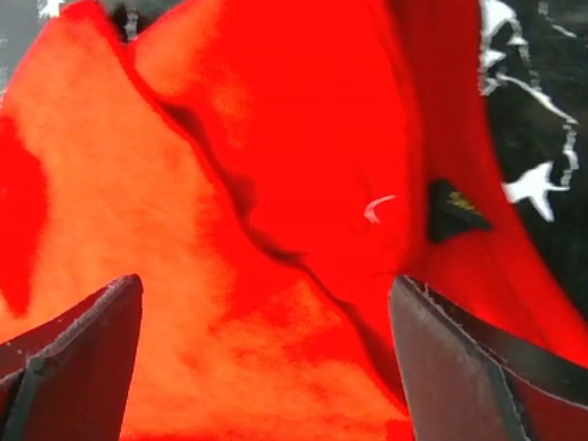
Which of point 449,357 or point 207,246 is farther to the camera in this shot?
point 207,246

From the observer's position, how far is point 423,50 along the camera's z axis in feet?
0.469

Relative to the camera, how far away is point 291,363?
0.575 ft

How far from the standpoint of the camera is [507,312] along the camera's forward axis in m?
0.151

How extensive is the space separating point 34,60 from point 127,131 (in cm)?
4.2

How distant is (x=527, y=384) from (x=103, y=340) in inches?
3.16

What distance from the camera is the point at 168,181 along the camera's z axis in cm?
17.3

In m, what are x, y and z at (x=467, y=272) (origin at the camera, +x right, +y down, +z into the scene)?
(0.047, 0.014, 0.153)

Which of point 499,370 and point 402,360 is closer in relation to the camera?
point 499,370

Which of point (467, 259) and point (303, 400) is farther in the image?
point (303, 400)

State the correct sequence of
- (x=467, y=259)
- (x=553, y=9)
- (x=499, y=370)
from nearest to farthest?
1. (x=499, y=370)
2. (x=553, y=9)
3. (x=467, y=259)

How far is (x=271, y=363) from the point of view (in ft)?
0.585

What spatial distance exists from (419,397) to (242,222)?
7.2cm

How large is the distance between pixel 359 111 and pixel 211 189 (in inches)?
1.96

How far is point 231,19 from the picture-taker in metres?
0.147

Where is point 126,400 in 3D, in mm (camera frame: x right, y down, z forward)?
(-40, 43, 132)

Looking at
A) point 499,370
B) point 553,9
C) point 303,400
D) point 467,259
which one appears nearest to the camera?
point 499,370

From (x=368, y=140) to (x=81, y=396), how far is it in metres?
0.092

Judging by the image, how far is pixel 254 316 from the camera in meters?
0.174

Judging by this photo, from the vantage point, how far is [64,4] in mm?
193

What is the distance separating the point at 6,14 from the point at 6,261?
0.096 meters

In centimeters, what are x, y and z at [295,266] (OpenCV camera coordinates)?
(0.0, 1.4, 16.5)

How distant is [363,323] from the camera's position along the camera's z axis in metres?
0.165
